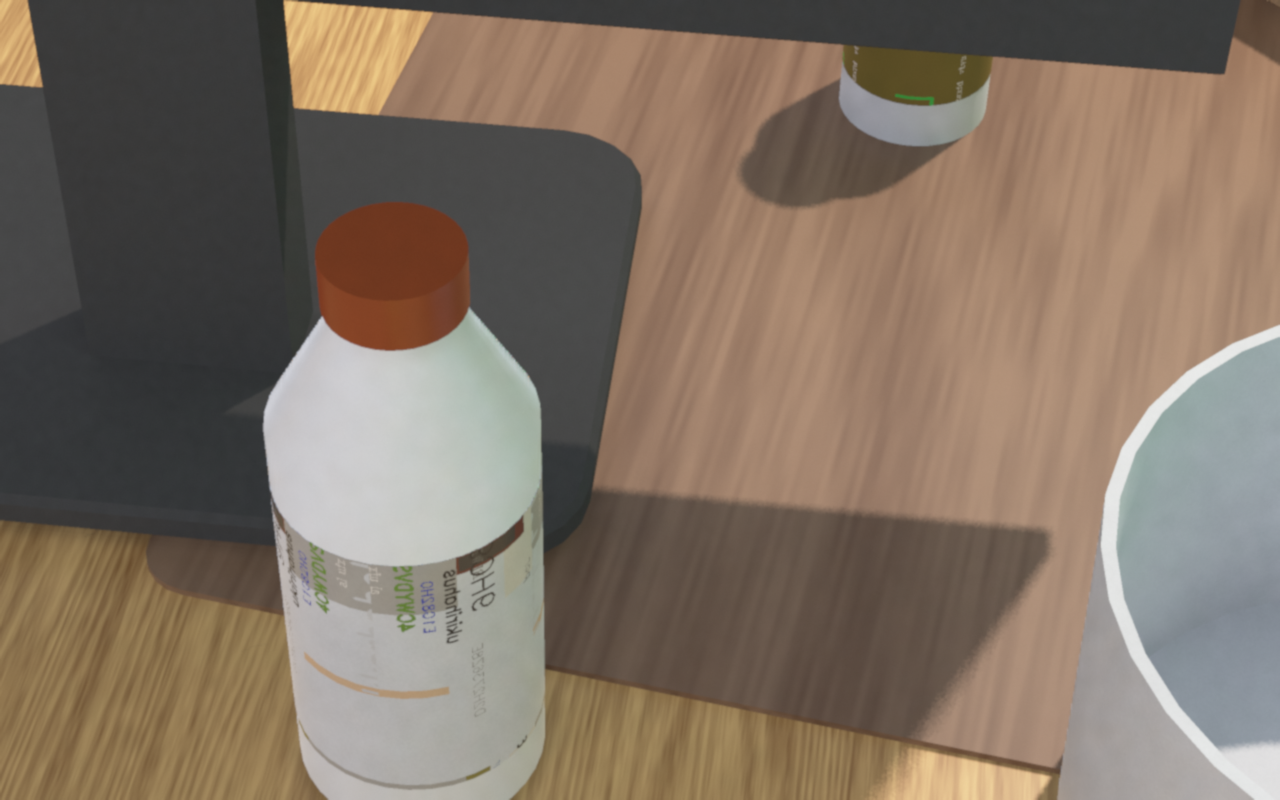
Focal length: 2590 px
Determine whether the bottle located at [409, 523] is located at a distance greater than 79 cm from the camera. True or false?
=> false
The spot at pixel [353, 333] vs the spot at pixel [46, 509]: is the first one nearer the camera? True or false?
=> true
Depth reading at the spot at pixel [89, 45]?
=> approx. 61.5 cm
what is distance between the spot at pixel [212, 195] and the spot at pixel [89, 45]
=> approx. 5.0 cm
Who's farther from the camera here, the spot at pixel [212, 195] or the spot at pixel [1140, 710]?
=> the spot at pixel [212, 195]
